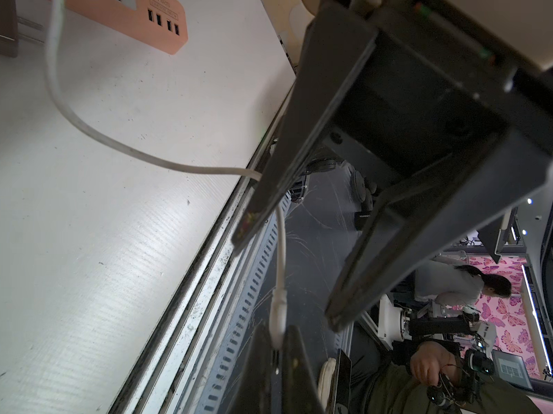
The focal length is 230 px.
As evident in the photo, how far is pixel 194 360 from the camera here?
0.292 m

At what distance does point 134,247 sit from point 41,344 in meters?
0.097

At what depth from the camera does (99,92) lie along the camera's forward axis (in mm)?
235

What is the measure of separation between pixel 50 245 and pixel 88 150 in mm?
88

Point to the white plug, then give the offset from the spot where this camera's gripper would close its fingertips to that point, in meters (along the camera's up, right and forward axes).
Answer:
[276,318], offset (0.012, 0.000, -0.010)

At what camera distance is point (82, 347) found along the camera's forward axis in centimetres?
21.0

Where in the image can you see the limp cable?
(96, 132)

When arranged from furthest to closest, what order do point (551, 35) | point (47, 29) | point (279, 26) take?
point (279, 26)
point (47, 29)
point (551, 35)

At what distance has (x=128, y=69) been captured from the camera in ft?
0.846

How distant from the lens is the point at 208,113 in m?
0.344

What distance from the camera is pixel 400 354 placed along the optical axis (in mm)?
833

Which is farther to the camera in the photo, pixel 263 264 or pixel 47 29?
pixel 263 264

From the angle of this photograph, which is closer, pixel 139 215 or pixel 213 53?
pixel 139 215

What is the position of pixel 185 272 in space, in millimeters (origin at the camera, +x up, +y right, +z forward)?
(-78, -116, 295)

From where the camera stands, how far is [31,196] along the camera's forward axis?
0.632 feet

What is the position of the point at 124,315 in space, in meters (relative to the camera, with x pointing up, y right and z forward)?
(-0.105, -0.157, 0.238)

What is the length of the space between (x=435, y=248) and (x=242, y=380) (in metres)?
0.077

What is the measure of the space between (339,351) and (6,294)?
1.995 ft

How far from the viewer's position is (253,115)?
0.426 m
